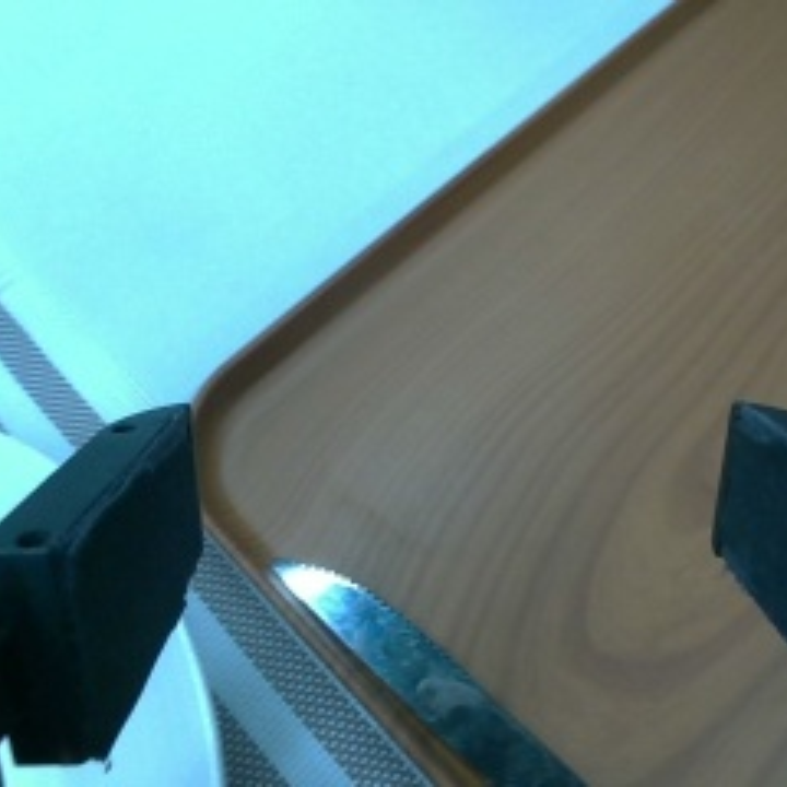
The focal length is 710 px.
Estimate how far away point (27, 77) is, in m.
0.284
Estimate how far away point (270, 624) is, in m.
0.179
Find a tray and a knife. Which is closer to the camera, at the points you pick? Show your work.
Tray: at (782, 224), depth ≈ 22.9 cm
Knife: at (414, 667), depth ≈ 16.8 cm
Compare the depths: 16.8 < 22.9
Closer to the camera: knife
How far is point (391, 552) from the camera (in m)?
0.184
